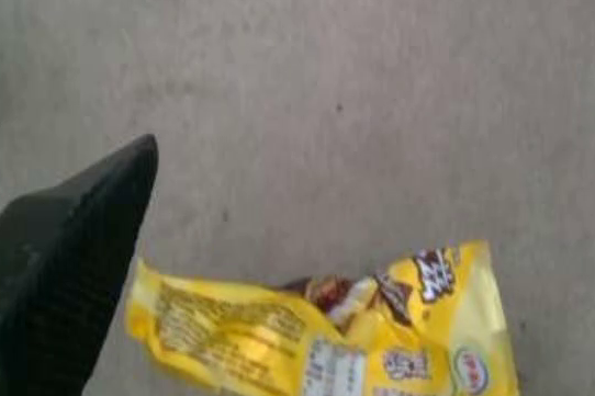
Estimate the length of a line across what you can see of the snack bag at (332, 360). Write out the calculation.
Real span ≈ 16.5 cm
Endpoints: (169, 370), (511, 351)
Span in pixels = √((511 - 169)² + (370 - 351)²) = 343 px
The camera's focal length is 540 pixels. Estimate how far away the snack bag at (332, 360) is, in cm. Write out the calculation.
Distance = focal length · real span / span in pixels = 540 · 16.5 / 343 = 26.0 cm
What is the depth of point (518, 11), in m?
0.360
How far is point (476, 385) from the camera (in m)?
0.264
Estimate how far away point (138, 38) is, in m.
0.312
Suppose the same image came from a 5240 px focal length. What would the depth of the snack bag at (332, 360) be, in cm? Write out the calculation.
Distance = focal length · real span / span in pixels = 5240 · 16.5 / 343 = 252.1 cm
